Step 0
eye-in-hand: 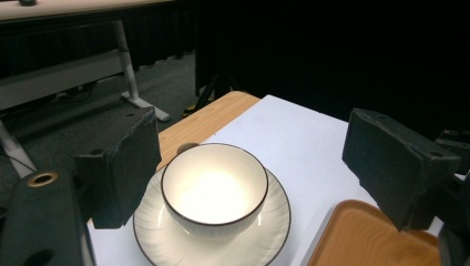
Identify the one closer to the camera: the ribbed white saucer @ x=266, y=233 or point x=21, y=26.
It looks like the ribbed white saucer @ x=266, y=233 is nearer.
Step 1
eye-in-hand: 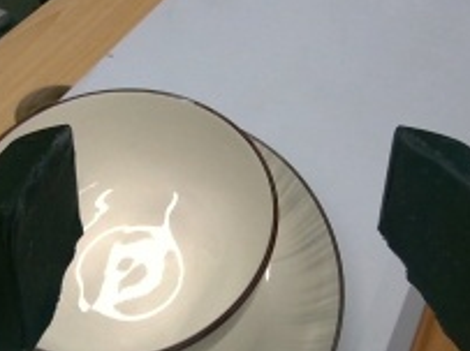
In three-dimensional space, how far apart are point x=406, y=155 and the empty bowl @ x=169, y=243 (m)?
Looks like 0.16 meters.
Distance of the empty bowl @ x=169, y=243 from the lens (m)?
0.24 meters, roughly.
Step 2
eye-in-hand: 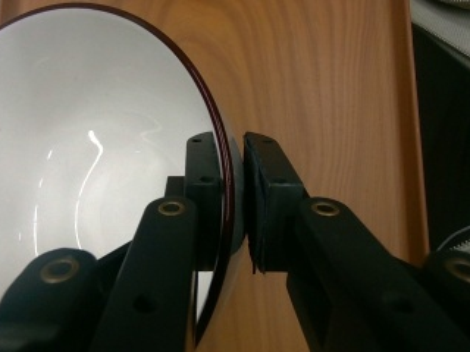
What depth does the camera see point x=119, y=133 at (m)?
Maybe 0.16 meters.
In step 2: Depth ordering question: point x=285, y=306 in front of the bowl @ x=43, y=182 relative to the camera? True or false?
False.
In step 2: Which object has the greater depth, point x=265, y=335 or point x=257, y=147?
Point x=265, y=335, it's more distant.
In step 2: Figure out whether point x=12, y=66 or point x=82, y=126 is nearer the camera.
The nearer one is point x=12, y=66.
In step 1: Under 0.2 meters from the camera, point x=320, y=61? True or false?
False.
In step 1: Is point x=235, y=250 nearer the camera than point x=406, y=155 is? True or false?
False.
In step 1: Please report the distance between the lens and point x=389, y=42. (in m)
Estimated at 0.35 meters.
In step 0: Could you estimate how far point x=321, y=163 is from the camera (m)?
0.39 meters from the camera.
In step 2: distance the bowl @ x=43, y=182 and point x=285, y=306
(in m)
It's about 0.15 meters.
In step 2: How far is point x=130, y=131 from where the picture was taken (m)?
Estimated at 0.16 meters.
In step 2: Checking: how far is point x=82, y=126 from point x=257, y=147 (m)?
About 0.10 meters apart.
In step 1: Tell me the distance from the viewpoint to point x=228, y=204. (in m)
Roughly 0.25 meters.
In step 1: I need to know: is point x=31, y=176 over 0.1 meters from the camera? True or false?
False.
